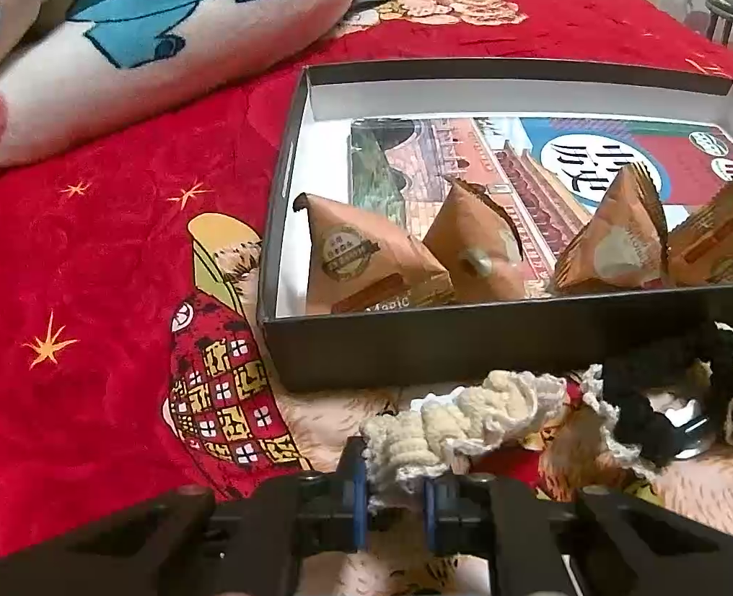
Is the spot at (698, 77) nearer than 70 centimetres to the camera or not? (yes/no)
Yes.
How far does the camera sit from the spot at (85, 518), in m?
0.150 metres.
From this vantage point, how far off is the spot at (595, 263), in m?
0.202 metres.
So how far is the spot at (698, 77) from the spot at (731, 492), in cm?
31.4 centimetres.
